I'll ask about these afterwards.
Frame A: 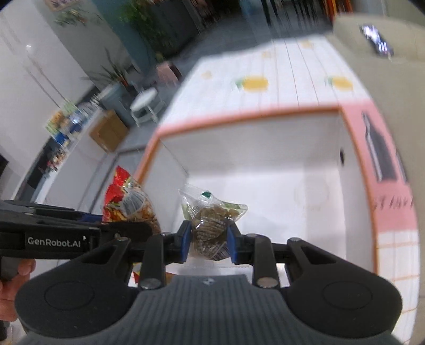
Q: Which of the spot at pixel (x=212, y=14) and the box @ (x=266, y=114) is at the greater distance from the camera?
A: spot at pixel (x=212, y=14)
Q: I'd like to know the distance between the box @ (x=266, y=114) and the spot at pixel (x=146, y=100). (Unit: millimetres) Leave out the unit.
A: 1369
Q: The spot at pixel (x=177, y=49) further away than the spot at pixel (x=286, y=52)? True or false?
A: True
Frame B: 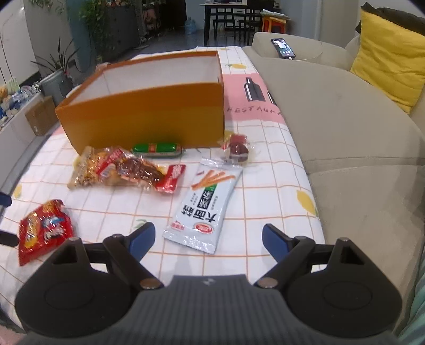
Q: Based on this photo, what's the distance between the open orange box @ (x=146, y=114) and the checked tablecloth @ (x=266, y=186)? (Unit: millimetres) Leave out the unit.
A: 201
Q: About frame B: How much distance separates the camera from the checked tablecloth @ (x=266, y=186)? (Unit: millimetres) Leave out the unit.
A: 269
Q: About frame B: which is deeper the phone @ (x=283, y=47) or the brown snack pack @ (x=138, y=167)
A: phone
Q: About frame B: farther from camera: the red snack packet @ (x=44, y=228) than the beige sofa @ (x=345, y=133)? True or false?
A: False
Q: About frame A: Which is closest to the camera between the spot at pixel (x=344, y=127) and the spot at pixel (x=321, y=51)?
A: spot at pixel (x=344, y=127)
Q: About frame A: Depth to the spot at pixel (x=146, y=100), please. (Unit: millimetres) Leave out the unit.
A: 1388
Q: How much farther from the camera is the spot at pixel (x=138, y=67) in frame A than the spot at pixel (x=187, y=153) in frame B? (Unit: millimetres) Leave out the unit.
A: 1889
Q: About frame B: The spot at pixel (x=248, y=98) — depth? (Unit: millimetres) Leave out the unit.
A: 435
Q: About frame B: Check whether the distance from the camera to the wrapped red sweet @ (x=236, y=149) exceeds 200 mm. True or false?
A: True
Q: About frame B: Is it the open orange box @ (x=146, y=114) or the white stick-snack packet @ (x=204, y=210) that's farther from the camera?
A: open orange box
